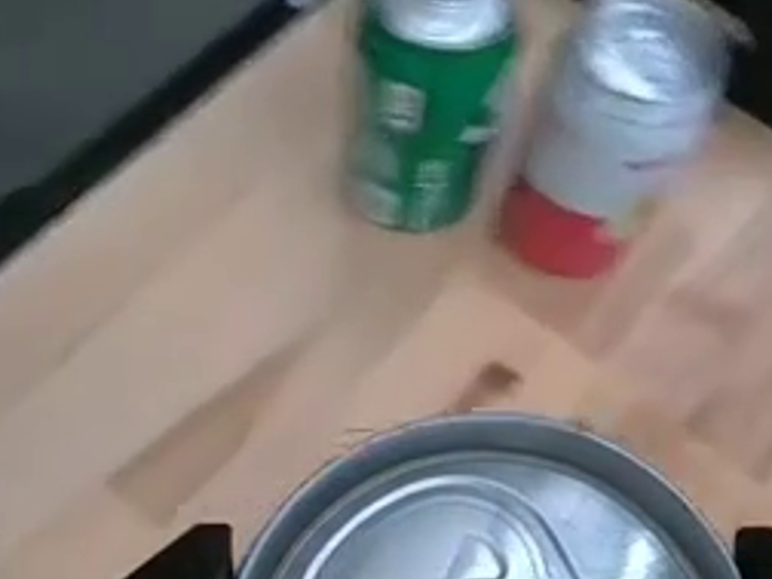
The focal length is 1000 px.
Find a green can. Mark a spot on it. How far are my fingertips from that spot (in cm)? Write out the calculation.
Where the fingertips would meet: pixel (513, 563), depth ≈ 10.9 cm
Green can: pixel (436, 32), depth ≈ 35.1 cm
Ahead = object depth - fingertip depth = 35.1 - 10.9 = 24.2 cm
Right of the fingertips ≈ -0.4 cm
Down from the fingertips ≈ -14.7 cm
Straight-line distance = √(ahead² + right² + down²) = √(24.2² + (-0.4)² + (-14.7)²) = 28.3 cm
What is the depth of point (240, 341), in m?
0.42
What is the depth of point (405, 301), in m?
0.44
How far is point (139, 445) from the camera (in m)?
0.40
